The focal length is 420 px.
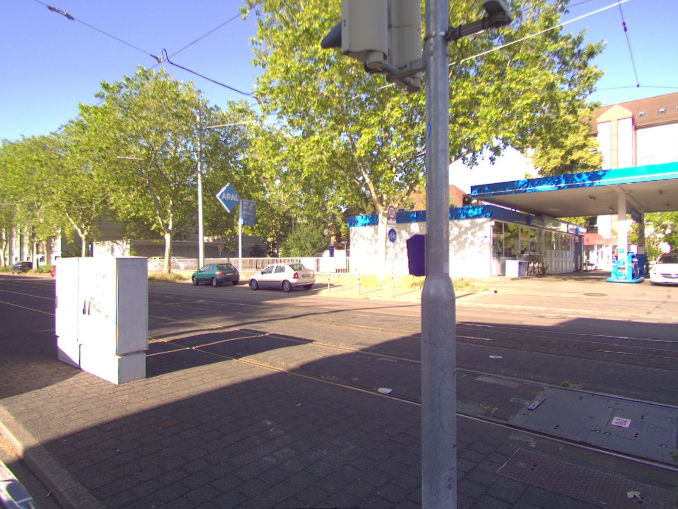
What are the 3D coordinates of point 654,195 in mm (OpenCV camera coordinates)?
(17072, -3113, 23498)

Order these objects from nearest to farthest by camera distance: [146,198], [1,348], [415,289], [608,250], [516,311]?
1. [1,348]
2. [516,311]
3. [415,289]
4. [146,198]
5. [608,250]

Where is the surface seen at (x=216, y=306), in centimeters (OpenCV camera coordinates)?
(-370, 152, 1259)

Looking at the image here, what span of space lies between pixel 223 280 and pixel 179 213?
1490cm

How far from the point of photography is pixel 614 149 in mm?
50503

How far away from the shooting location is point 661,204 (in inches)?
1069

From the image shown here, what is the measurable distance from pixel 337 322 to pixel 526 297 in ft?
32.9

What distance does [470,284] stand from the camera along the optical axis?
63.0 feet

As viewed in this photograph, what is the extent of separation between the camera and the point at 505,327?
851 centimetres

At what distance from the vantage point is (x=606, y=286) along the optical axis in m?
19.1

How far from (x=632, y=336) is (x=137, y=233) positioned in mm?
73362

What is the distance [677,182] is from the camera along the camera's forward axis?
19482 millimetres

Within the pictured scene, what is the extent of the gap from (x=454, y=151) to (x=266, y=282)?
20870 millimetres

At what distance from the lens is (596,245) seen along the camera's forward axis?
48.9 m

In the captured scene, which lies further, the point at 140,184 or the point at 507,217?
the point at 140,184

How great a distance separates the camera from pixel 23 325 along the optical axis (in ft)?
29.6

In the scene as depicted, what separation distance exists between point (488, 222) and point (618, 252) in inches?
1348

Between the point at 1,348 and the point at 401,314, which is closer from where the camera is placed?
the point at 1,348

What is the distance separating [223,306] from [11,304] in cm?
763

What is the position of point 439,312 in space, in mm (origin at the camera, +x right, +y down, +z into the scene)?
(2749, 1538, 11679)

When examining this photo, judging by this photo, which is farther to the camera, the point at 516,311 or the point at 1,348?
the point at 516,311

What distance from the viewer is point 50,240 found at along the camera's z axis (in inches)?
2068

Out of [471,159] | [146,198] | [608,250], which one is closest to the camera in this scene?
[471,159]
